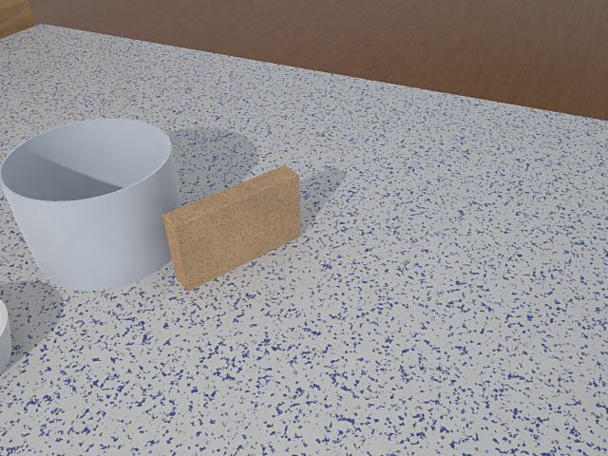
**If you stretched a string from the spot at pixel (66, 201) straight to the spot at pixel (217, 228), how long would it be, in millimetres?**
104

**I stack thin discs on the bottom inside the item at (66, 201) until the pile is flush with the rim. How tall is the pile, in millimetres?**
79

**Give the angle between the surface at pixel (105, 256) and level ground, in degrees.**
88

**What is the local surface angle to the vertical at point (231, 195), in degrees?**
90

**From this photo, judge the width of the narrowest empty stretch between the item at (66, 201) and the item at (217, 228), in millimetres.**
18

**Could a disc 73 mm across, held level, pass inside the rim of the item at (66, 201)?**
yes

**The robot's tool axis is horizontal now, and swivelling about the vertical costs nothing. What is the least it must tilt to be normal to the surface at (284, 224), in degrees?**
0

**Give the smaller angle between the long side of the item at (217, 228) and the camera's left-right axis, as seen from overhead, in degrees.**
38

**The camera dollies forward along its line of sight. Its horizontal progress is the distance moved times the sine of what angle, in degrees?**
52

